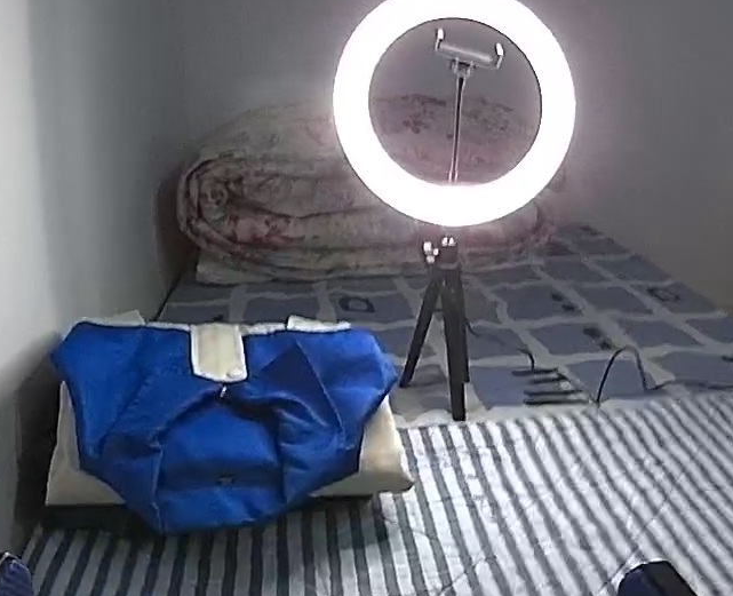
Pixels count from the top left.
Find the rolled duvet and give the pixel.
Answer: (x=270, y=189)
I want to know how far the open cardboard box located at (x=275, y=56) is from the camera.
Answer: No open cardboard box in view, so I can't say.
